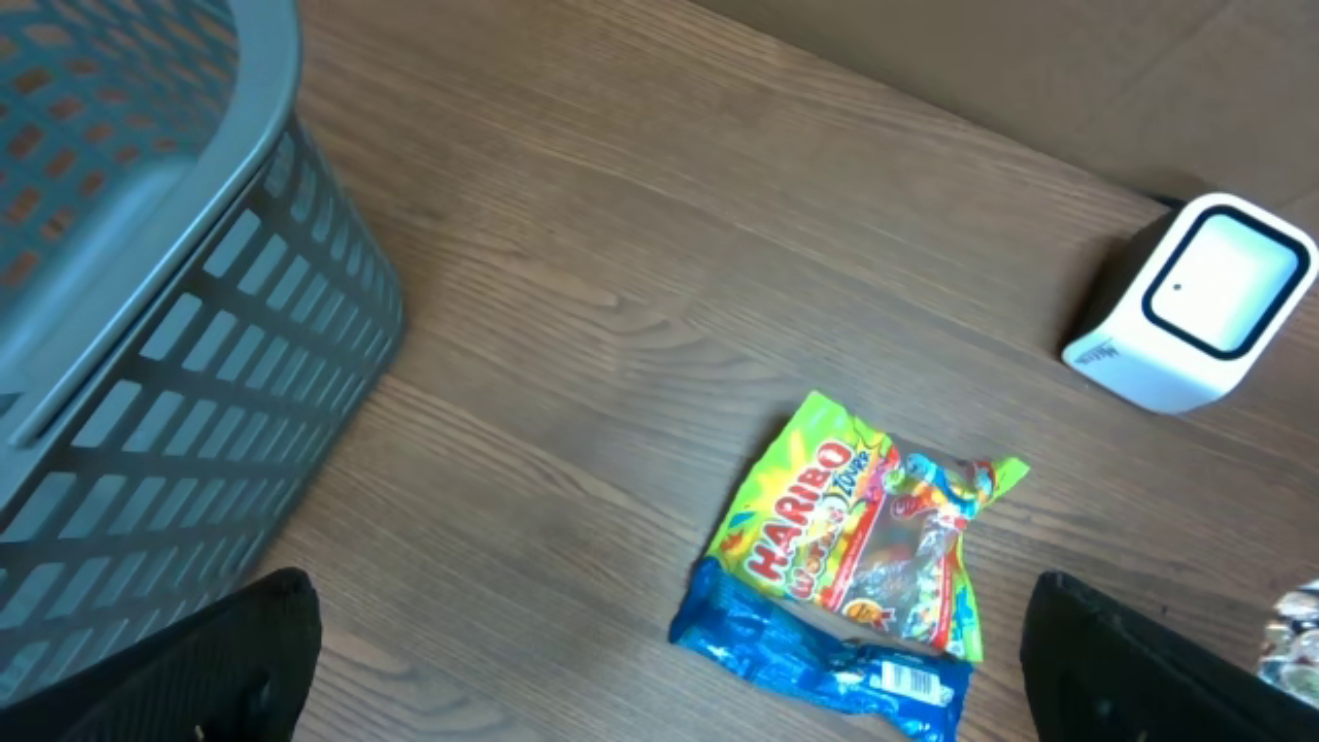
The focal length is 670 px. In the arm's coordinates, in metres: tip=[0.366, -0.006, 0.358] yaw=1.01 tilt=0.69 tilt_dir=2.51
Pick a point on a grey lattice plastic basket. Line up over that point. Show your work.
Grey lattice plastic basket: at (203, 310)
Spot straight below the gripper: (626, 544)
Gap right in the image ≈ -0.157 m
Gap up in the image ≈ 0.087 m
Image right, in the arm's axes = (cos(yaw), sin(yaw)) = (cos(1.01), sin(1.01)) = (0.532, 0.847)
Image up, in the arm's axes = (-sin(yaw), cos(yaw)) = (-0.847, 0.532)
Move = gap right × image right + gap up × image up = -0.157 × (0.532, 0.847) + 0.087 × (-0.847, 0.532) = (-0.157, -0.087) m
Target = tip + move = (0.366, -0.006) + (-0.157, -0.087) = (0.209, -0.093) m
Length of the move = √((-0.157)² + (-0.087)²) = 0.179 m
Lined up already (within 0.02 m)? 0.179 ≥ 0.02, so no
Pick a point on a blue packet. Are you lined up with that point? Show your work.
Blue packet: at (858, 679)
Spot straight below the gripper: (626, 544)
Gap right in the image ≈ 0.140 m
Gap up in the image ≈ -0.076 m
Image right, in the arm's axes = (cos(yaw), sin(yaw)) = (cos(1.01), sin(1.01)) = (0.532, 0.847)
Image up, in the arm's axes = (-sin(yaw), cos(yaw)) = (-0.847, 0.532)
Move = gap right × image right + gap up × image up = 0.140 × (0.532, 0.847) + (-0.076) × (-0.847, 0.532) = (0.139, 0.078) m
Target = tip + move = (0.366, -0.006) + (0.139, 0.078) = (0.505, 0.072) m
Length of the move = √(0.139² + 0.078²) = 0.159 m
Lined up (within 0.02 m)? 0.159 ≥ 0.02, so no
